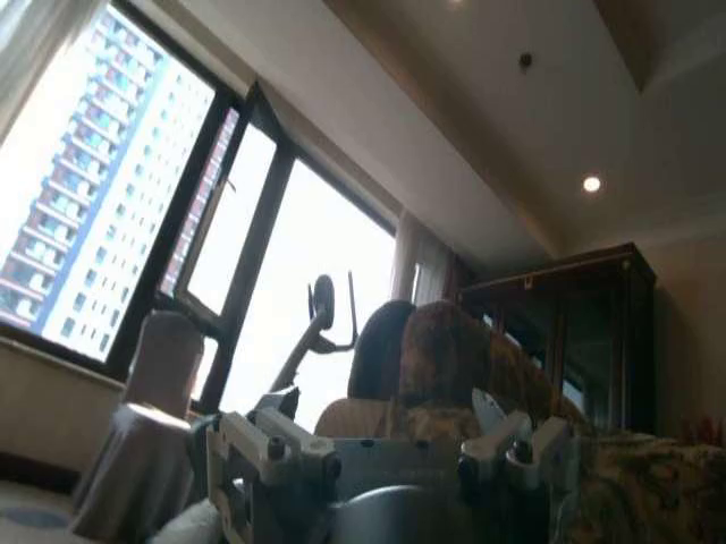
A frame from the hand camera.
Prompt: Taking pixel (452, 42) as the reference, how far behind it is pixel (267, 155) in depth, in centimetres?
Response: Depth difference is 86 centimetres.

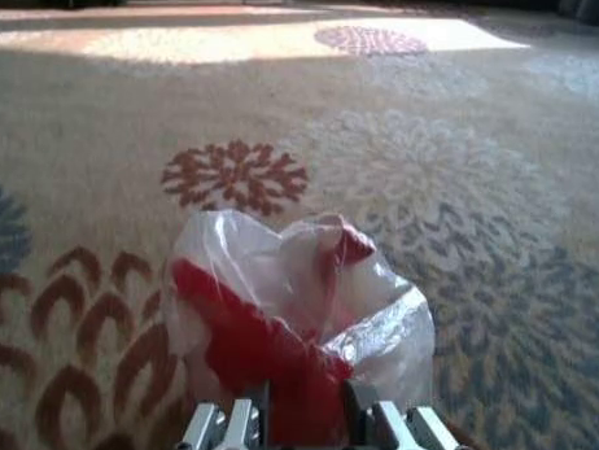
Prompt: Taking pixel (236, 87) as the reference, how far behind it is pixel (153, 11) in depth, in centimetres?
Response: Depth difference is 62 centimetres.

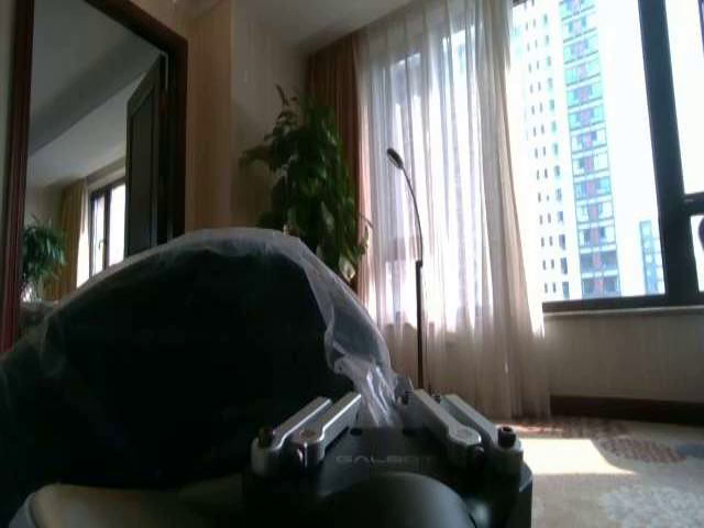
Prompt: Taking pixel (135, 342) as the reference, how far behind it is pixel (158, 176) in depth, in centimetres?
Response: Depth difference is 227 centimetres.

